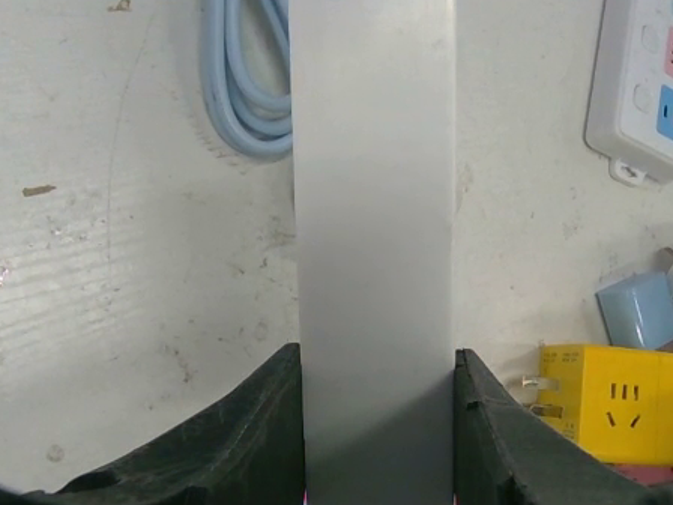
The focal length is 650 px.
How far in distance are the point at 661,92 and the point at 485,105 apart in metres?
0.120

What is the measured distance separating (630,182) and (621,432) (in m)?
0.178

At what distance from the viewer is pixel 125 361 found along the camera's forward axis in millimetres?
292

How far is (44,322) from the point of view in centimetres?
28.3

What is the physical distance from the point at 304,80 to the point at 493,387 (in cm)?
6.4

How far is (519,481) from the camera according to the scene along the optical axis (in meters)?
0.071

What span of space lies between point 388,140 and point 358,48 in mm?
17

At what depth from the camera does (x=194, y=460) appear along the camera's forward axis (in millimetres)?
84

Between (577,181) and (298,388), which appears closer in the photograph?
(298,388)

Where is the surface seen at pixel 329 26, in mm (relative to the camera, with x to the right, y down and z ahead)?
(-1, -39, 116)

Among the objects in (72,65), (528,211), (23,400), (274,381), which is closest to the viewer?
(274,381)

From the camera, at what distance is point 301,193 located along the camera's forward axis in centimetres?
12.1

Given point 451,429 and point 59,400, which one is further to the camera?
point 59,400

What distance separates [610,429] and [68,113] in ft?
0.968

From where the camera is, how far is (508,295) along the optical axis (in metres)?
0.372

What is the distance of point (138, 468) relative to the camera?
0.266 feet

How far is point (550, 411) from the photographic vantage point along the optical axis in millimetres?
333

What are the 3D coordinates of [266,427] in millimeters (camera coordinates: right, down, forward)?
(-10, 27, 100)

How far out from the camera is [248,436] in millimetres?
93

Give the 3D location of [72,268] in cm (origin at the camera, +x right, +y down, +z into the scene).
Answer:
(-11.1, 0.7, 29.0)

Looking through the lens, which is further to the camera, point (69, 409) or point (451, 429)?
point (69, 409)

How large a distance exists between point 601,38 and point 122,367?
35.0 cm

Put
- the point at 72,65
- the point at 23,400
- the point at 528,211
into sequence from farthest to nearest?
the point at 528,211, the point at 72,65, the point at 23,400
